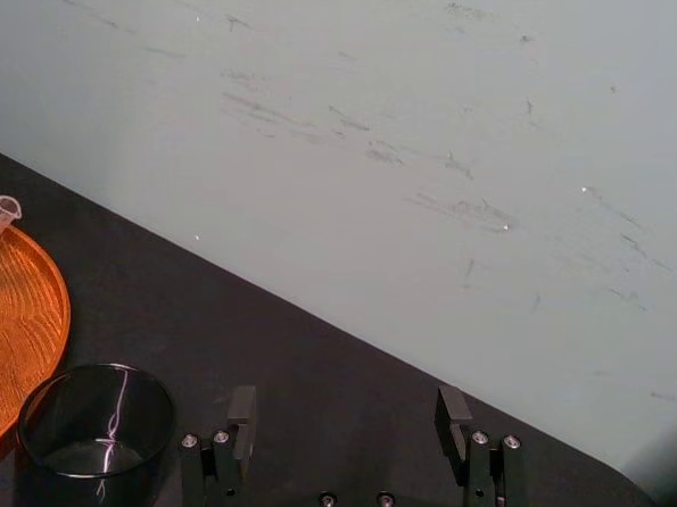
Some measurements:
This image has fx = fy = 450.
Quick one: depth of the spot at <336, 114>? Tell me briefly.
The spot at <336, 114> is at a depth of 37.7 cm.
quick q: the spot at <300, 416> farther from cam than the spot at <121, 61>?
nope
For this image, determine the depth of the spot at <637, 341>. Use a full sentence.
In camera coordinates, the spot at <637, 341> has a depth of 36.4 cm.
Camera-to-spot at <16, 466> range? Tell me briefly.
The depth of the spot at <16, 466> is 18.7 cm.
